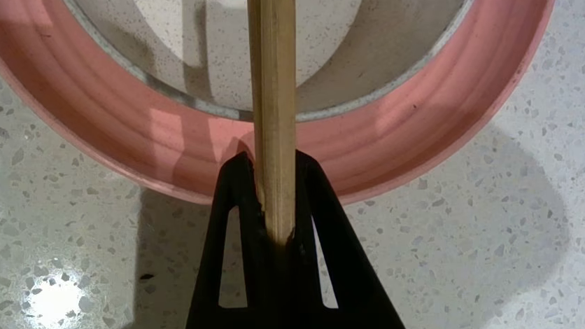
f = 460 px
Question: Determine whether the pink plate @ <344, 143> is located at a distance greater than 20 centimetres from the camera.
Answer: no

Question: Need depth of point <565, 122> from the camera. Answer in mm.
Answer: 204 millimetres

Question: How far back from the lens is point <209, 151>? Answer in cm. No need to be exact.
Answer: 15 centimetres

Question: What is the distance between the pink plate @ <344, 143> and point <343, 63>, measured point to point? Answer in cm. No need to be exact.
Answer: 3 centimetres

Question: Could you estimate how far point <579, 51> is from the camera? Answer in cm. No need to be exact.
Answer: 21 centimetres

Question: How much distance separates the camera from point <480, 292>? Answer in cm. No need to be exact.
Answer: 19 centimetres

